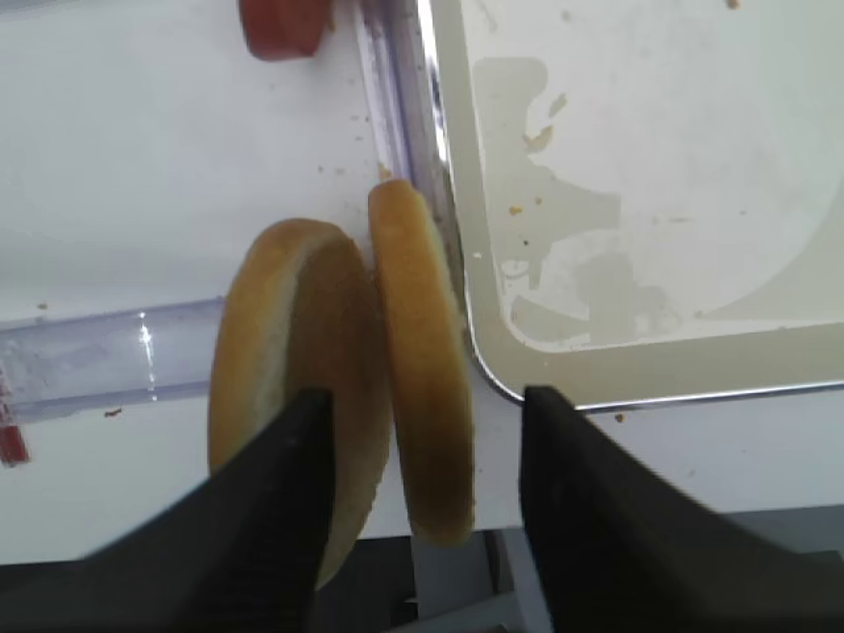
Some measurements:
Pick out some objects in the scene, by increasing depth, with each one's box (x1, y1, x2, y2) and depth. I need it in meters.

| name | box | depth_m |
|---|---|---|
| red object | [240, 0, 331, 61] | 0.156 |
| beige tray | [414, 0, 844, 407] | 0.203 |
| red object | [0, 371, 29, 467] | 0.252 |

